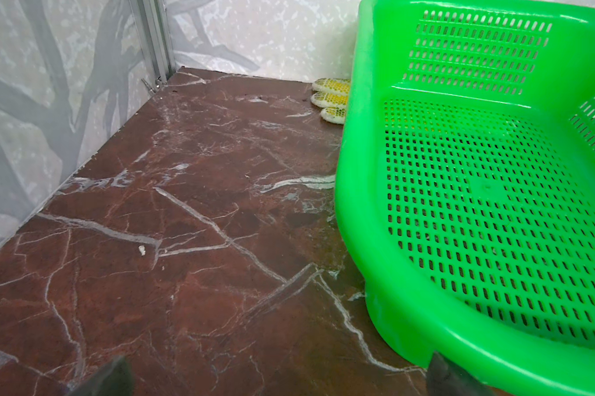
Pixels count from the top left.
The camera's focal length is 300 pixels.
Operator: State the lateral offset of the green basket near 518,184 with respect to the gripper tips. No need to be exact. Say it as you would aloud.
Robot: right by two hundred sixteen millimetres
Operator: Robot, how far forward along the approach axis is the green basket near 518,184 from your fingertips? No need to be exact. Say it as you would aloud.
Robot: one hundred eighty millimetres
